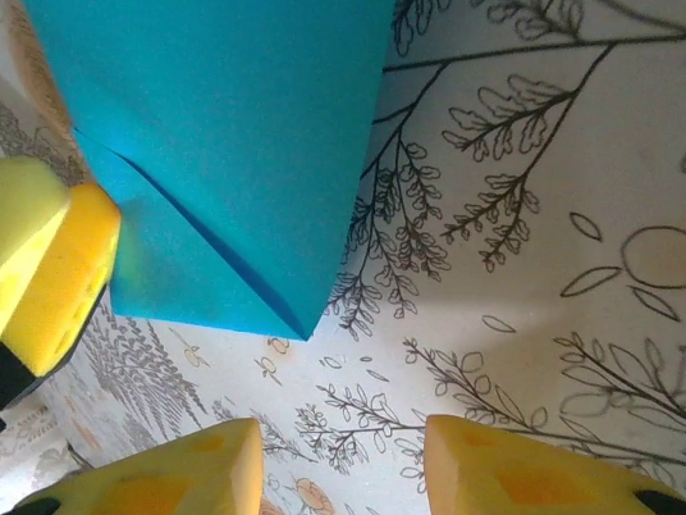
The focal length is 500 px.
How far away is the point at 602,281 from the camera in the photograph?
0.222 feet

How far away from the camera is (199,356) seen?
0.590 feet

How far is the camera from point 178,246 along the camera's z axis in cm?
13.4

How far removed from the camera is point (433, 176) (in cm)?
7.7

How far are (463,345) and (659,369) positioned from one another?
0.101ft

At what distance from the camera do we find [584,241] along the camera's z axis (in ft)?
0.219

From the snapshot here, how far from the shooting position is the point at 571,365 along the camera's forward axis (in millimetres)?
77

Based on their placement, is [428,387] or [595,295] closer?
[595,295]

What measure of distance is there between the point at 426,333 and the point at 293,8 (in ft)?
0.199

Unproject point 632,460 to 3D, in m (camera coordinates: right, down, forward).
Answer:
(0.045, 0.032, 0.078)

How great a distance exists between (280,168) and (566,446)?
71 millimetres

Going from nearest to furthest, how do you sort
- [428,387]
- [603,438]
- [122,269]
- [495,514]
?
[495,514] < [603,438] < [428,387] < [122,269]

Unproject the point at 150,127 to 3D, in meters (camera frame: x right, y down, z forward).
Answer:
(-0.045, -0.030, 0.114)

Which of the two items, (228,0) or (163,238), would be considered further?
(163,238)

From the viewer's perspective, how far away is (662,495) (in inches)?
2.45

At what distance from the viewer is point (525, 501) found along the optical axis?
0.071m

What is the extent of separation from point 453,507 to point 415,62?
0.065 metres

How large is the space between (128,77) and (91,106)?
0.082ft

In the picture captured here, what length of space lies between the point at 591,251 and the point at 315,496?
139 mm

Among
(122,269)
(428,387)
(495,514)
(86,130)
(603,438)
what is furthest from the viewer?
(122,269)

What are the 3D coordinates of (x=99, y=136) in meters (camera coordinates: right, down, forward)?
(-0.066, -0.033, 0.133)

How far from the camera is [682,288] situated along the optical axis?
61 mm

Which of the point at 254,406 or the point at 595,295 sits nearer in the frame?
the point at 595,295
